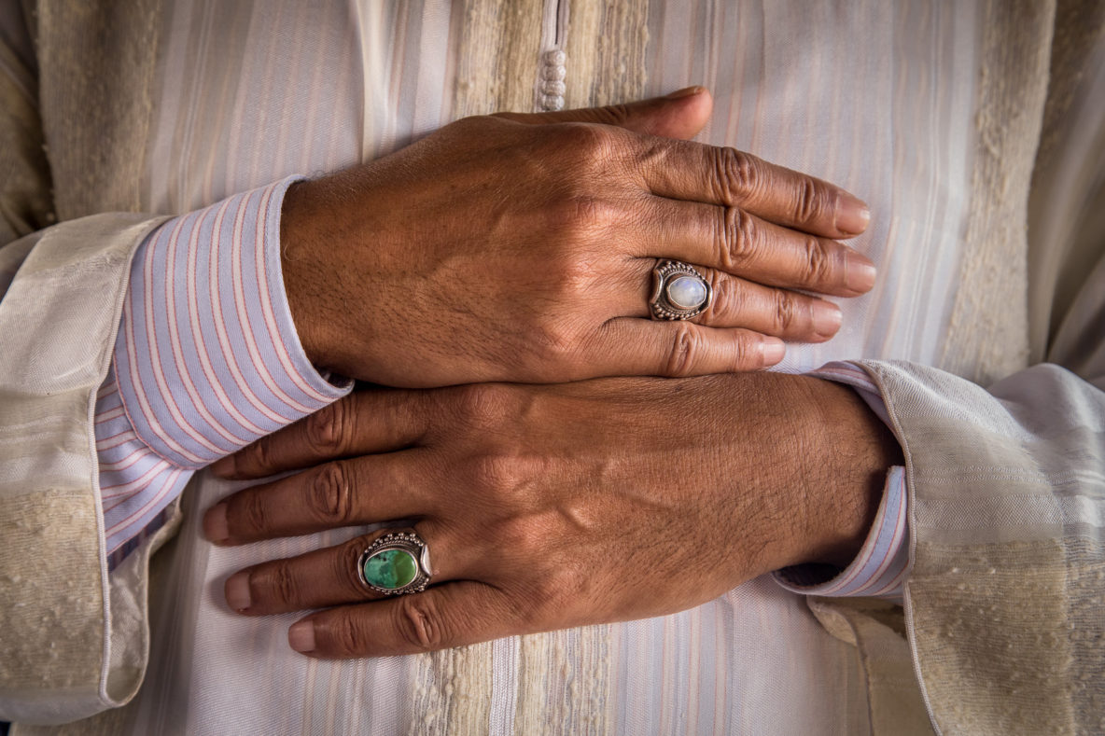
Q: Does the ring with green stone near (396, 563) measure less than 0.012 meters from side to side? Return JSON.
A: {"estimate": false}
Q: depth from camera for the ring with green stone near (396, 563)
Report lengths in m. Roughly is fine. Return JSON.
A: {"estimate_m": 0.26}
